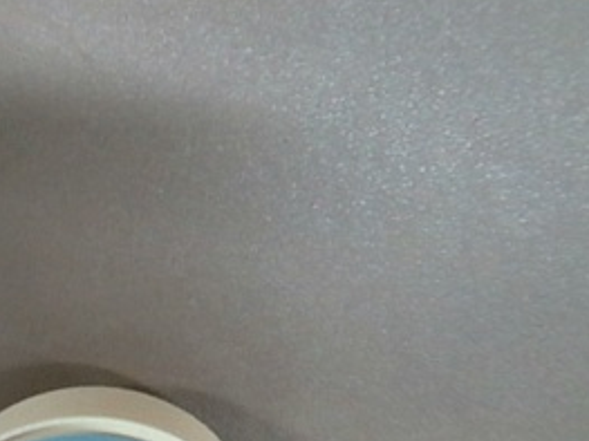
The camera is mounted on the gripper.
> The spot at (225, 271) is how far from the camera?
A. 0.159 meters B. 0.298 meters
A
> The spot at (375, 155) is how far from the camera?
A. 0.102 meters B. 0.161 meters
B
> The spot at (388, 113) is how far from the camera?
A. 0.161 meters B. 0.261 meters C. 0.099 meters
A
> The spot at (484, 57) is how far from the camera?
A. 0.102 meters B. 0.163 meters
B
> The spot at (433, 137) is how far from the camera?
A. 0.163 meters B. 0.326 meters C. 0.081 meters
A
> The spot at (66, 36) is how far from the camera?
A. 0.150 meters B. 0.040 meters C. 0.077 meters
A
